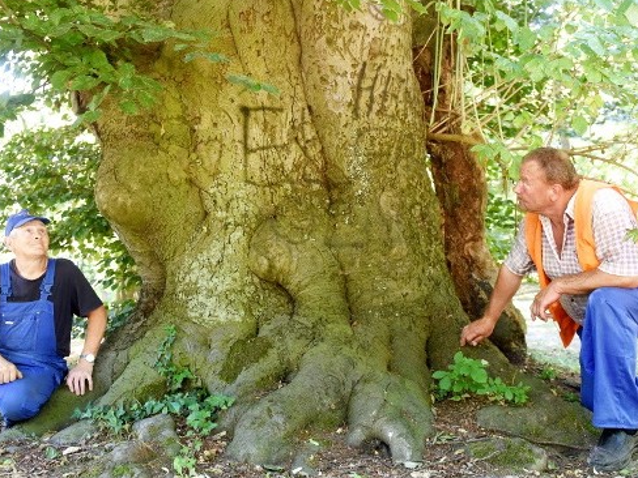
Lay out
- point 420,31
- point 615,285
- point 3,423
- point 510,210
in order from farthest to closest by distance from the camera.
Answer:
point 510,210, point 420,31, point 3,423, point 615,285

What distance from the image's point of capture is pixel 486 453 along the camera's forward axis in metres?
3.50

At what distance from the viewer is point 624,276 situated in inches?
144

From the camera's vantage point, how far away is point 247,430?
353 centimetres

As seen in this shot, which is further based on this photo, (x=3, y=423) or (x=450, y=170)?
(x=450, y=170)

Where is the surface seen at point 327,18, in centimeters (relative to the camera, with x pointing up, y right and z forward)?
(146, 6, 456)

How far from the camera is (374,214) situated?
4618mm

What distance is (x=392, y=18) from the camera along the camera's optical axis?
3813mm

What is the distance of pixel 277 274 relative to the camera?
175 inches

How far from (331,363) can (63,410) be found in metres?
1.67

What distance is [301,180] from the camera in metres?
4.67

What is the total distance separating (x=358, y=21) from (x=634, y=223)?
2138 millimetres

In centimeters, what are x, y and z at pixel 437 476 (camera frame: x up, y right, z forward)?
(-113, 56, 331)

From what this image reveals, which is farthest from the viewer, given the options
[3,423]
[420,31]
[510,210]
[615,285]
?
[510,210]

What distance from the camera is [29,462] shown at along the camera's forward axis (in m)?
3.57

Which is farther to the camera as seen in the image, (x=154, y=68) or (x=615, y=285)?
(x=154, y=68)

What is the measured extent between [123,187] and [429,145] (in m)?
2.67

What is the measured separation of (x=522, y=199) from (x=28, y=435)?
314 centimetres

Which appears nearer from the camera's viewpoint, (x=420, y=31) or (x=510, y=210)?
(x=420, y=31)

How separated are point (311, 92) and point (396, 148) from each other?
0.69 m

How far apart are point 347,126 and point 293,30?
0.75 m

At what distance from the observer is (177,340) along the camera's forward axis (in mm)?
4383

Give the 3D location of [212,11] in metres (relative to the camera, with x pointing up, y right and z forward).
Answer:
(1.50, -0.70, 4.50)
